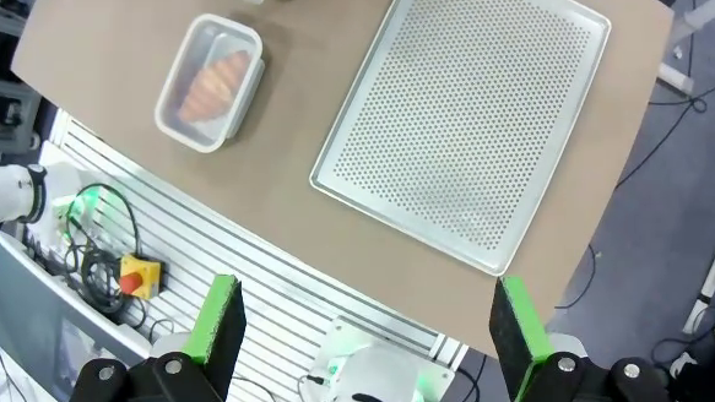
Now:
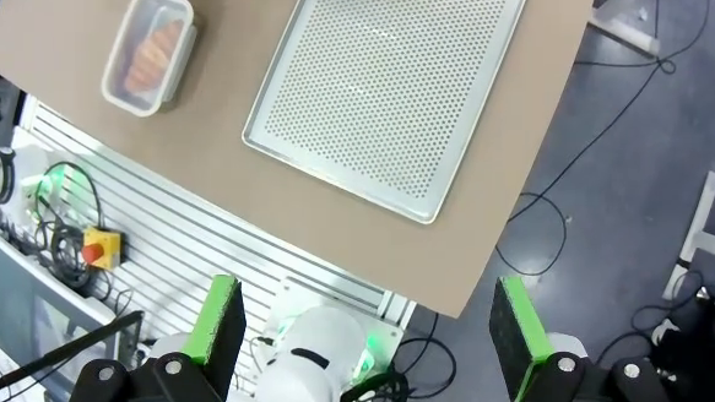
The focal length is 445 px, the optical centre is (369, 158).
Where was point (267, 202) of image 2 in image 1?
[333, 247]
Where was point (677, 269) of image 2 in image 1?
[698, 304]
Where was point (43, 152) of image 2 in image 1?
[75, 171]
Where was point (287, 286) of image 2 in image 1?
[339, 325]
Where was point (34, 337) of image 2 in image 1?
[58, 357]
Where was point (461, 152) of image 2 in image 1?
[534, 206]
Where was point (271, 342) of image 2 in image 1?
[321, 381]
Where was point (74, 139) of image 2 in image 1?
[109, 159]
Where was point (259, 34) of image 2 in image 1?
[330, 72]
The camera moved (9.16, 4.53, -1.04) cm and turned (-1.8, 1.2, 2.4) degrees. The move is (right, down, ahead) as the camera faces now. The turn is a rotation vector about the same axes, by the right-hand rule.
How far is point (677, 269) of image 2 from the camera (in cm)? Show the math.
In image 1: (698, 304)
Lens distortion: too large to triangulate
Depth by eye ≈ 133.9 cm
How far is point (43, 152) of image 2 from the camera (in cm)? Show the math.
In image 1: (75, 171)
Lens distortion: too large to triangulate
Depth by eye ≈ 87.2 cm
